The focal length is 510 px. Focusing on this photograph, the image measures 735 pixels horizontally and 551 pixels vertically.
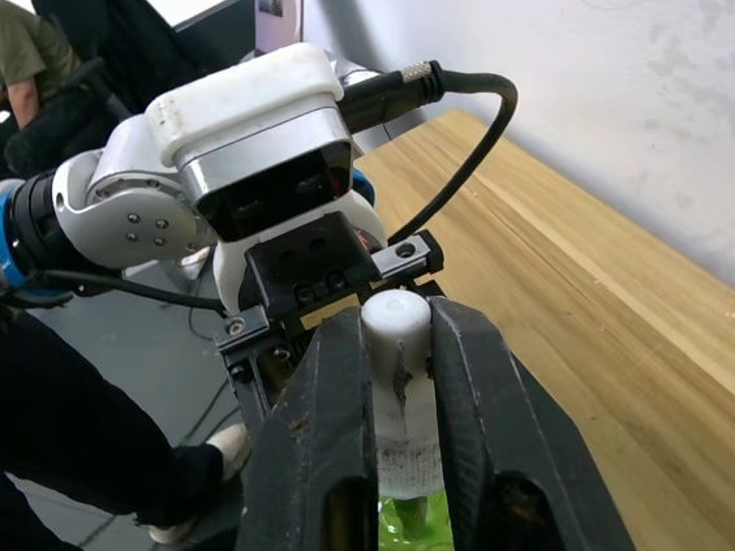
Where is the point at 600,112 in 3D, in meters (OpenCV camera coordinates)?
(0.192, -0.134, 0.420)

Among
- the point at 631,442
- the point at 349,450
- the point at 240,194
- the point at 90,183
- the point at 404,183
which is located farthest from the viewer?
the point at 404,183

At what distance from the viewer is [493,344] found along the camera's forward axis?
7.9 cm

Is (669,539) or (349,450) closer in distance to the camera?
(349,450)

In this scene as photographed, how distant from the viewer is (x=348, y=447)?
0.063 m

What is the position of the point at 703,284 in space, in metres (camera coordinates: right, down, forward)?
(0.229, 0.006, 0.351)

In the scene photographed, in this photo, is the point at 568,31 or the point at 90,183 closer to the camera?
the point at 90,183

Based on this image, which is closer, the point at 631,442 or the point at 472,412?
the point at 472,412

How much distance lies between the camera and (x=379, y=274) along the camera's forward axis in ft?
0.480

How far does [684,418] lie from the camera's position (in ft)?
0.973

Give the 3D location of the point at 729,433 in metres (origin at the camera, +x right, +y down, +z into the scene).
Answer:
(0.198, 0.086, 0.284)

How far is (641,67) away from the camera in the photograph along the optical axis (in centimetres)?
35.4

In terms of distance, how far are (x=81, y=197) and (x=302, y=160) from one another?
152 mm

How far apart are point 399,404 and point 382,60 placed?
0.874m

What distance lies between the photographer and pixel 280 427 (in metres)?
0.067

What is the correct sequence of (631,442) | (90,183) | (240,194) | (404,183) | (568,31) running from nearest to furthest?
(240,194) → (90,183) → (631,442) → (568,31) → (404,183)

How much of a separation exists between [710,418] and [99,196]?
0.338 metres

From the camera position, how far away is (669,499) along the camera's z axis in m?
0.272

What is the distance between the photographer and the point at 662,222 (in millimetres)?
417

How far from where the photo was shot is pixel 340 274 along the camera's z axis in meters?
0.147

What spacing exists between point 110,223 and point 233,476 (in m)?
0.965

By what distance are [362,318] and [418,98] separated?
0.095m

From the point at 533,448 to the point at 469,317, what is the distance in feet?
0.095
